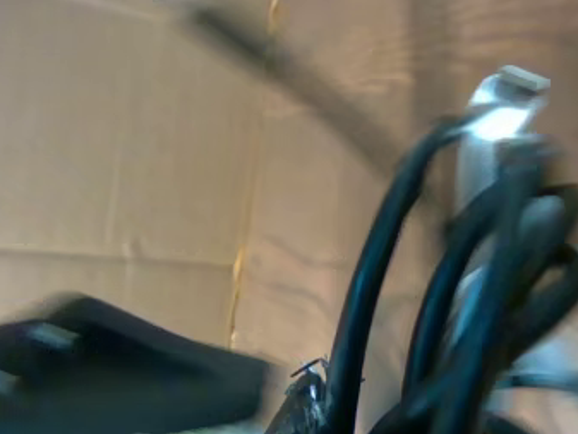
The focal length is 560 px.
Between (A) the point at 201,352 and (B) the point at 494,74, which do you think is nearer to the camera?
(A) the point at 201,352

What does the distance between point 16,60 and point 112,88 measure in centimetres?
13.2

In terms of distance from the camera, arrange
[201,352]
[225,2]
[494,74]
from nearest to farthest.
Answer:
[201,352] < [494,74] < [225,2]

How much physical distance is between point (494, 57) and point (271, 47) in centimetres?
62.2

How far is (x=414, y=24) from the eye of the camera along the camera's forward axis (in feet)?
1.69

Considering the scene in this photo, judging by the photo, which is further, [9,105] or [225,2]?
[225,2]

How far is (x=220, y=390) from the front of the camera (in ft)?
0.44

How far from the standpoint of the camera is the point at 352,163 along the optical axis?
2.014 feet

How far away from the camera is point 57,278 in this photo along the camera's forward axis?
3.006ft

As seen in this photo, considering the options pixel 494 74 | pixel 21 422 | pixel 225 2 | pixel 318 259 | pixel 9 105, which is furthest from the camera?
pixel 225 2

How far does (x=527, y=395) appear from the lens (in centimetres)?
33.4

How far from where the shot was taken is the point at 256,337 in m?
0.88

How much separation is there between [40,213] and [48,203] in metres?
0.02

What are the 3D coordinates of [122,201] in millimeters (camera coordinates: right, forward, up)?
(-260, 933, 25)

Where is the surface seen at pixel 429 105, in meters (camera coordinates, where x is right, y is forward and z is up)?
(0.123, 0.475, 0.097)

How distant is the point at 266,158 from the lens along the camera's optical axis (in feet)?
3.04

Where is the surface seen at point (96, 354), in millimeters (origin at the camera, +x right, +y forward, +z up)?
(-49, 151, -35)

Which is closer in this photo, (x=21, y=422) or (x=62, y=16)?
(x=21, y=422)

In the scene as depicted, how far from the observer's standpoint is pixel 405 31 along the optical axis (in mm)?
529

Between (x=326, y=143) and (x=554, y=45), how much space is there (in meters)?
0.37

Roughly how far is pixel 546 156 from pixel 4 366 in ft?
1.02

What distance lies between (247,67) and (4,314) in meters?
0.54

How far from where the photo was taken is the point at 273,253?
2.749ft
